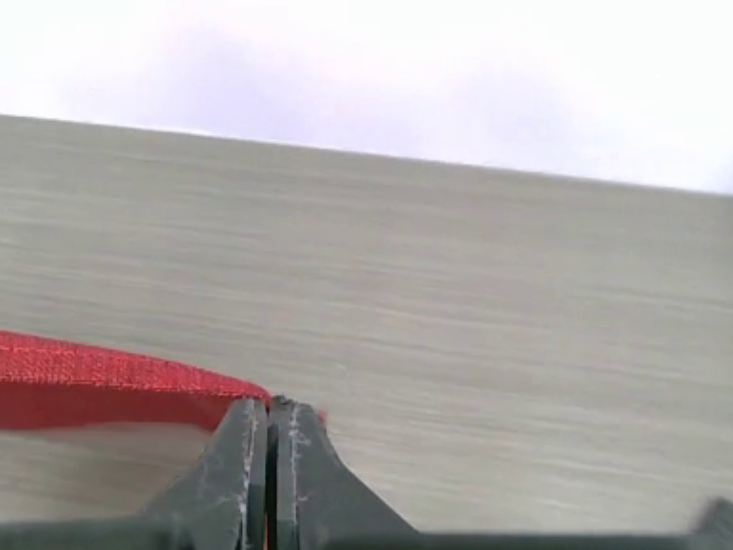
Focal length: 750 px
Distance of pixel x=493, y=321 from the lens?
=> Looks like 70.2 centimeters.
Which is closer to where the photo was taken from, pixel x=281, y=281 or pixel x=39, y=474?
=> pixel x=39, y=474
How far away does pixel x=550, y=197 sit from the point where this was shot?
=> About 79.2 centimeters.
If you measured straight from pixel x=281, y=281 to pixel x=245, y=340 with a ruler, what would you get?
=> Around 7.4 centimeters.
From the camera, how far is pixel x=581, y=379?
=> About 66.9 centimeters from the camera.
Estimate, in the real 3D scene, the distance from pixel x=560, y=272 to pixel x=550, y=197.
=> Straight line: 9.4 centimeters.
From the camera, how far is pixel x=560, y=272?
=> Approximately 73.7 centimeters.
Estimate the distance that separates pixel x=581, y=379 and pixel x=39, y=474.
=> They're about 47.4 centimeters apart.
